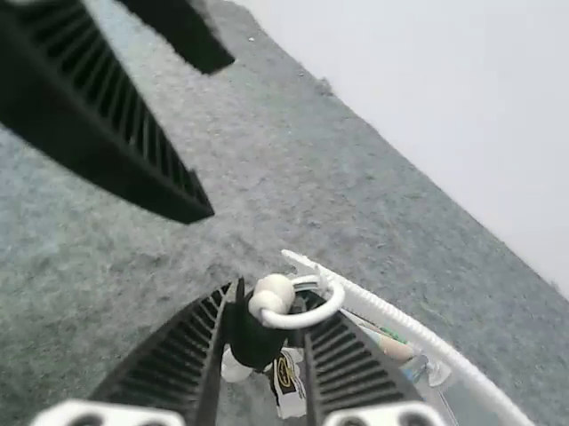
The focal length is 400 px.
Which of these is closer to the viewer: the point at <254, 354> or the point at <309, 177>?
=> The point at <254, 354>
I need the depth offset of the point at <353, 124> relative to the point at <176, 396>, please.
=> Around 0.449 m
Which is at less depth: the point at <388, 39> or the point at <220, 182>?
=> The point at <220, 182>
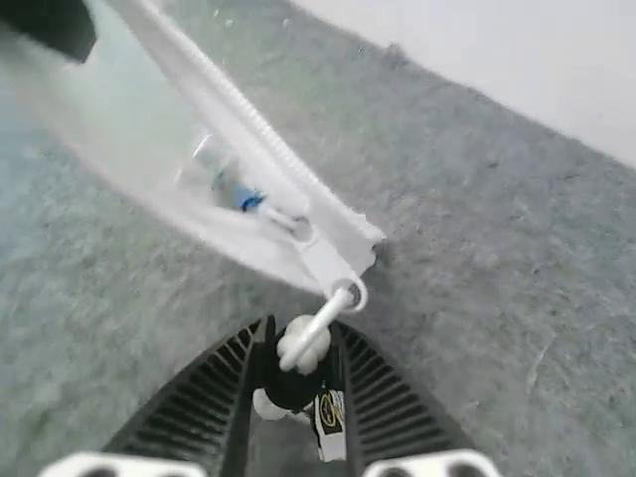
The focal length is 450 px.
Which of these is closer to the viewer: the point at <80, 414> or the point at <547, 358>?
=> The point at <80, 414>
I need the depth offset of the point at <440, 151> relative to the point at <476, 344>, please.
=> Around 0.111 m
Which is at less depth: the point at <313, 397> or the point at <421, 381>?
=> The point at <313, 397>
